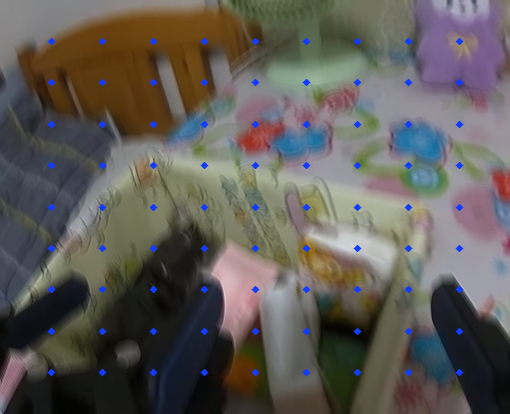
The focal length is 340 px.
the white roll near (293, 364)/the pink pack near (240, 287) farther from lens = The pink pack.
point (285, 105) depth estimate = 46 cm.
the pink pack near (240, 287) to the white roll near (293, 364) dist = 6 cm.
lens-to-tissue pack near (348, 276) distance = 17 cm.
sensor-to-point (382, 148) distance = 35 cm.
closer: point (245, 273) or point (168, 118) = Point (245, 273).
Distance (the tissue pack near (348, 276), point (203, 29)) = 64 cm.
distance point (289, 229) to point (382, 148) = 20 cm.
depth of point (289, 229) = 21 cm.
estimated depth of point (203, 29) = 64 cm.
